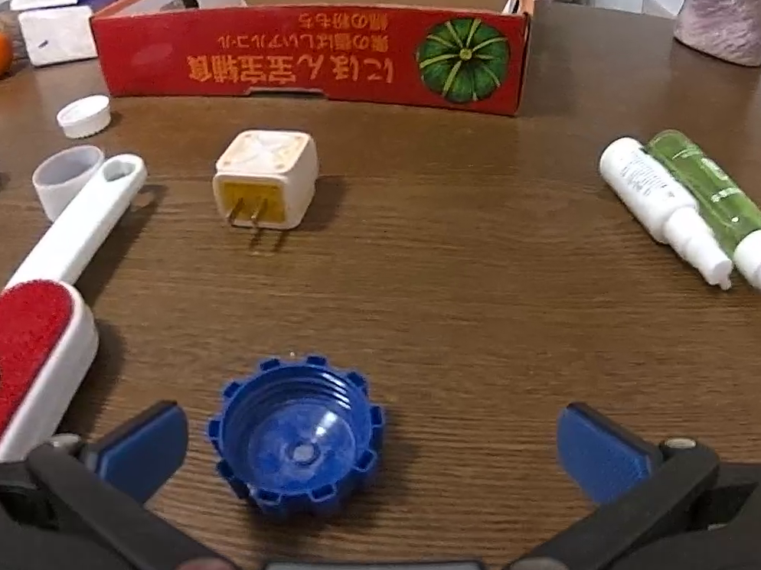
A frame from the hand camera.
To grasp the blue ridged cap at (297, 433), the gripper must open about 5.3 cm.
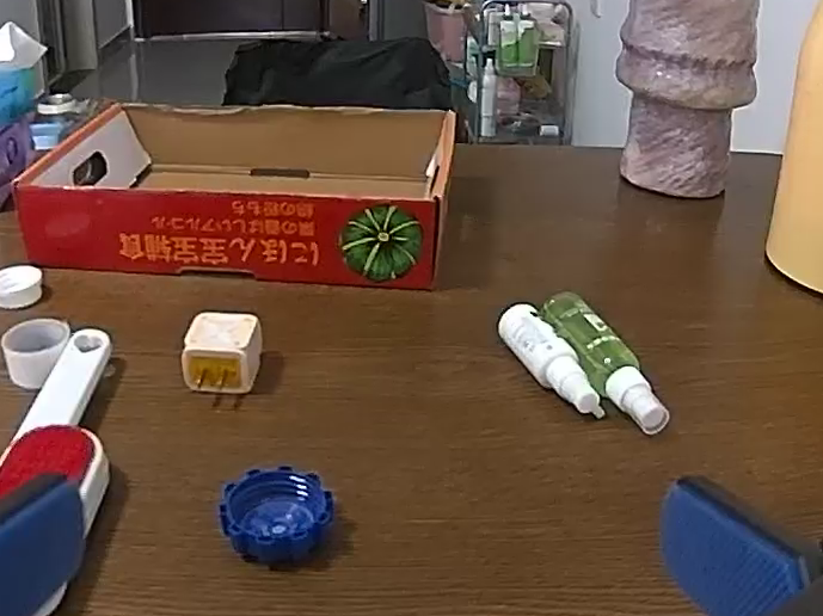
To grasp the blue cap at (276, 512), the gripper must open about 5.5 cm.
